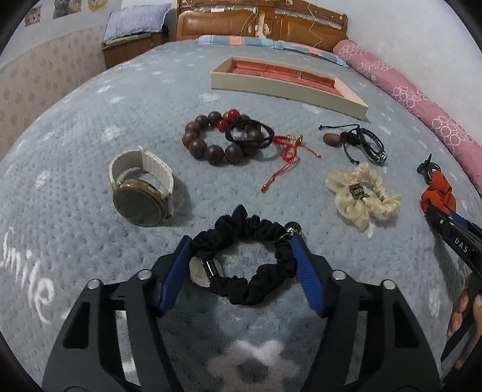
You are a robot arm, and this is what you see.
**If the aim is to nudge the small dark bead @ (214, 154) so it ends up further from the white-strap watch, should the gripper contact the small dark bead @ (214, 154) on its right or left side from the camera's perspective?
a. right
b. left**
b.

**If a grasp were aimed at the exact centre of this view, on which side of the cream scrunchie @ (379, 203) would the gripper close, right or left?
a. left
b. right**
a.

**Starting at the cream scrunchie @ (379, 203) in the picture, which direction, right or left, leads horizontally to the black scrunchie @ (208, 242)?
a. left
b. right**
a.

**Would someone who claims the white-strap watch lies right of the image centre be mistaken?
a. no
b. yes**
b.

